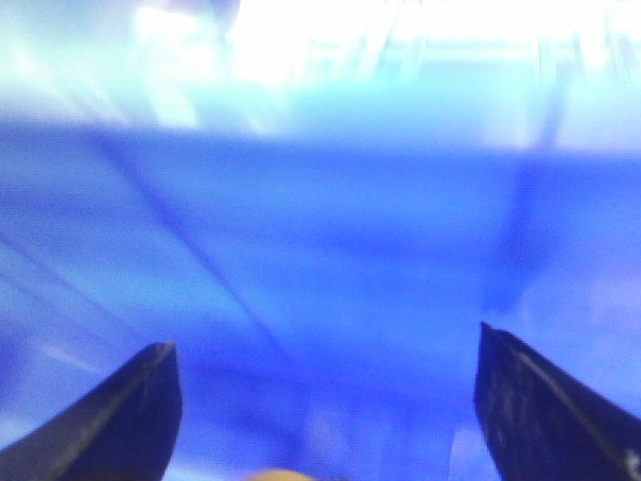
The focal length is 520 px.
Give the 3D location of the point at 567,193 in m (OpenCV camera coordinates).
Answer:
(0.058, -0.011, 0.124)

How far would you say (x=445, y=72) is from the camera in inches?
5.12

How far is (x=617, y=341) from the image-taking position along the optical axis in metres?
0.144

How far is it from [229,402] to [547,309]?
0.144 meters

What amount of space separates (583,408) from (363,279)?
71 mm

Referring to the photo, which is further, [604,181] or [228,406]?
[228,406]

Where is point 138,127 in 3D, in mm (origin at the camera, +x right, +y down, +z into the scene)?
(-49, -30, 141)

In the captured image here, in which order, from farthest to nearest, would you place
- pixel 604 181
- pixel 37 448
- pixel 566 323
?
pixel 566 323 > pixel 604 181 > pixel 37 448

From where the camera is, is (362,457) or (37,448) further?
(362,457)

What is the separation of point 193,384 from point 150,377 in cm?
13.8

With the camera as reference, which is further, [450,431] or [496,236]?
[450,431]

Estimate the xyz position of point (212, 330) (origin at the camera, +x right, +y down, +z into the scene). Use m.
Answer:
(-0.037, 0.031, 0.179)

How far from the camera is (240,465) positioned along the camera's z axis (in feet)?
0.719

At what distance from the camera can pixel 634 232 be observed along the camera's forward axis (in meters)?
0.124

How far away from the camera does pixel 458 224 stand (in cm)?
13.0

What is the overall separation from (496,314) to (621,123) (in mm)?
57

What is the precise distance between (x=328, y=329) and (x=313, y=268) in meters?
0.027

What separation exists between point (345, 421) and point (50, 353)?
13.5 centimetres

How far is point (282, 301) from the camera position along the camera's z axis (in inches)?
6.20

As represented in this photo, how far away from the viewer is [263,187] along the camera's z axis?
0.137 metres

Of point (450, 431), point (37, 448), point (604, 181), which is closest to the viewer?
point (37, 448)

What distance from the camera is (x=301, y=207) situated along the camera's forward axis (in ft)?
0.447

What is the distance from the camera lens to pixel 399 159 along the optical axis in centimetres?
12.9
